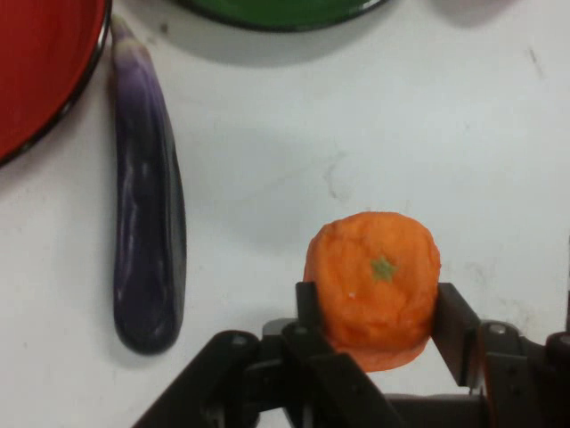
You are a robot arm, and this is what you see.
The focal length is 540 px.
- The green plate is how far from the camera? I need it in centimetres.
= 33.8
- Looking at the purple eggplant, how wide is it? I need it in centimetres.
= 3.9
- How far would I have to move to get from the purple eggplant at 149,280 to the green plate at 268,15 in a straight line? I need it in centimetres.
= 17.7
